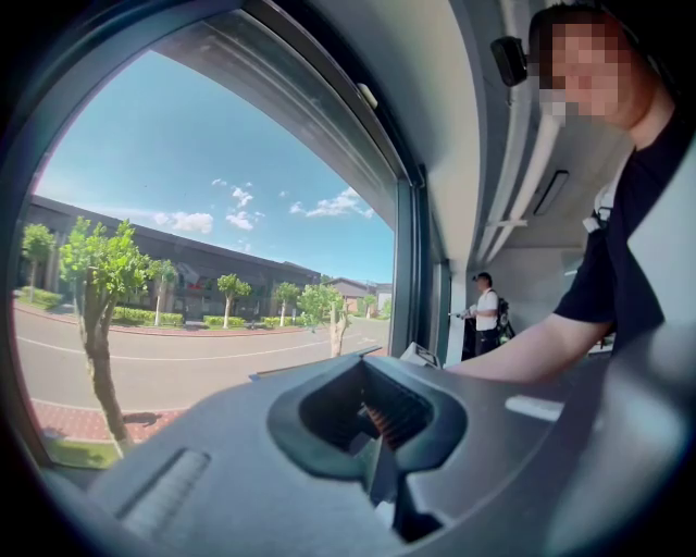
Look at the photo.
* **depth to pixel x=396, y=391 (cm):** 7
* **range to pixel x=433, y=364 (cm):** 24
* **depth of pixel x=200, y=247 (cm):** 24
